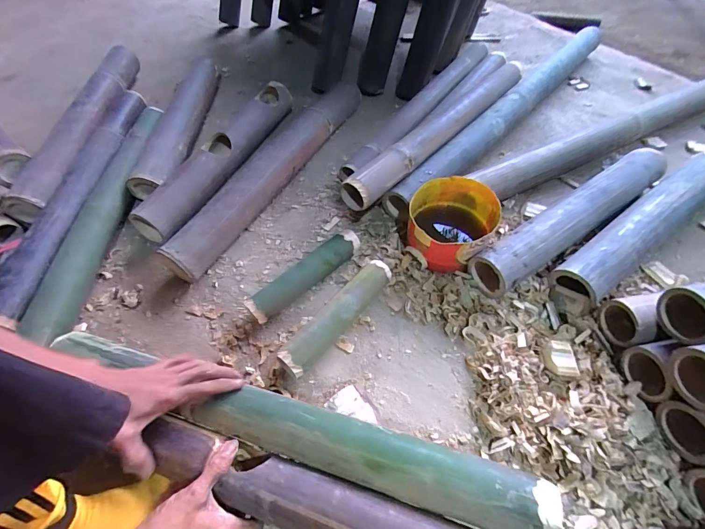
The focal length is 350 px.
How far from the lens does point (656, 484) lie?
1.399 feet

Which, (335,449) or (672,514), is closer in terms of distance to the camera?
(335,449)

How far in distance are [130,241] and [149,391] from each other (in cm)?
40.5

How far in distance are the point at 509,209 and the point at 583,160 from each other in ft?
0.597

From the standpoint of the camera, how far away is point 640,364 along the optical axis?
477 millimetres

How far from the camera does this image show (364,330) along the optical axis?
57.5 cm

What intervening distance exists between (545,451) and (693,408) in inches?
6.94

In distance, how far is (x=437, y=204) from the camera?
66.6cm

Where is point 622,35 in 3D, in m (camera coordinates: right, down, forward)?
(1.036, -0.881, 1.336)

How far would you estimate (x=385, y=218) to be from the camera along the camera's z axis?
69.9 centimetres

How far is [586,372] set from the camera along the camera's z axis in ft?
1.668

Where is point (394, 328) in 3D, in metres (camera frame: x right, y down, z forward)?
(0.069, 0.105, 0.573)

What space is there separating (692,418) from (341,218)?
59.1cm

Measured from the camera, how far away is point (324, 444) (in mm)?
379

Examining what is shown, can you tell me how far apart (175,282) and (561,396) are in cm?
65.1

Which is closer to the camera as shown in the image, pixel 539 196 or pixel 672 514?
pixel 672 514

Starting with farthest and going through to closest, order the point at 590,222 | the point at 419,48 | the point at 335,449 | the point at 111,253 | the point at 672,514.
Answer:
the point at 419,48 > the point at 111,253 > the point at 590,222 > the point at 672,514 > the point at 335,449

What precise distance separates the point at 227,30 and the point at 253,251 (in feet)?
3.319

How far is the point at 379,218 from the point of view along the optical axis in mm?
706

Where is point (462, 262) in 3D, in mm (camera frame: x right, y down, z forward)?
(187, -3, 591)

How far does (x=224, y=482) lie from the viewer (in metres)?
0.372

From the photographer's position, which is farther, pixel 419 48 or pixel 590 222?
pixel 419 48

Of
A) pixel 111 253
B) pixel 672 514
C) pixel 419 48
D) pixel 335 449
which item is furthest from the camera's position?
pixel 419 48
